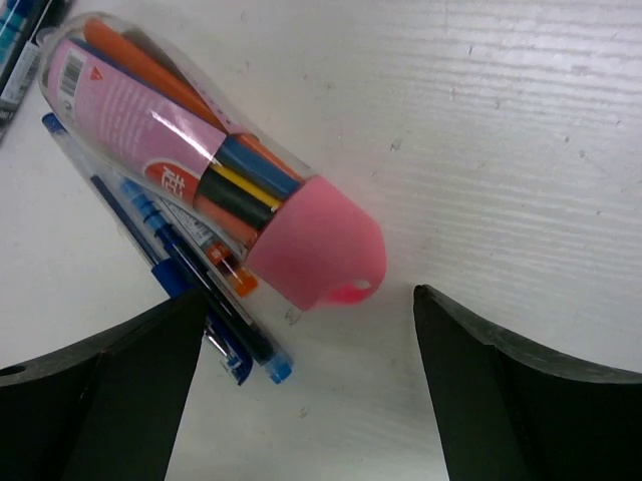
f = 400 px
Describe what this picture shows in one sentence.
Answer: A clear tube of colored pencils or markers with a pink end lies on a white surface beside several pens, with dark gripper fingers at the bottom of the view.
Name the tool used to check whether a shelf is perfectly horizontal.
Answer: A spirit level
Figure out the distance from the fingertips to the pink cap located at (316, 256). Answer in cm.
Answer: 3.0
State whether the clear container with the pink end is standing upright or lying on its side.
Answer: Lying on its side
